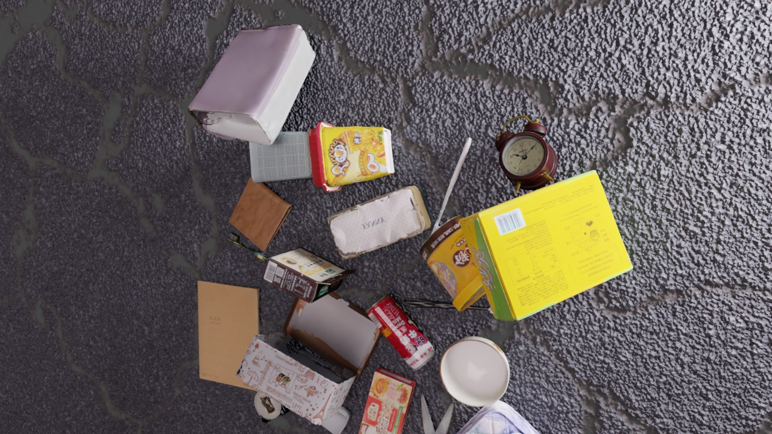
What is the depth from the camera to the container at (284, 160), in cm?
98.4
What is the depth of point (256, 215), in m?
1.052
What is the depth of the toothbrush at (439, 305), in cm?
94.6
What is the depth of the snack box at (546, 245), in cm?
79.9
